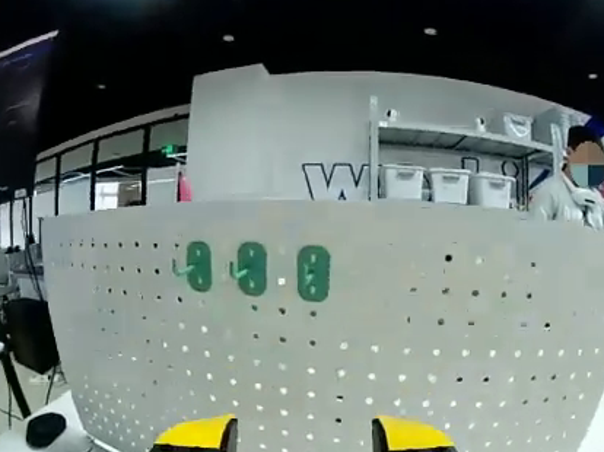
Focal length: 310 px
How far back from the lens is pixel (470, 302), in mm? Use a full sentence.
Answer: From where the picture was taken, pixel (470, 302) is about 209 millimetres away.
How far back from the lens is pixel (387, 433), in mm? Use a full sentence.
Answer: From where the picture was taken, pixel (387, 433) is about 80 millimetres away.
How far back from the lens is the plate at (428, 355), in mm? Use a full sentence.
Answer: From where the picture was taken, the plate at (428, 355) is about 217 millimetres away.
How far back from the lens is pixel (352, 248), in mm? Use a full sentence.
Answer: From where the picture was taken, pixel (352, 248) is about 230 millimetres away.
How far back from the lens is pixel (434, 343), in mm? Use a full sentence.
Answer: From where the picture was taken, pixel (434, 343) is about 216 millimetres away.
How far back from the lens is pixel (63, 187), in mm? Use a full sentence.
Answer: From where the picture was taken, pixel (63, 187) is about 3858 millimetres away.
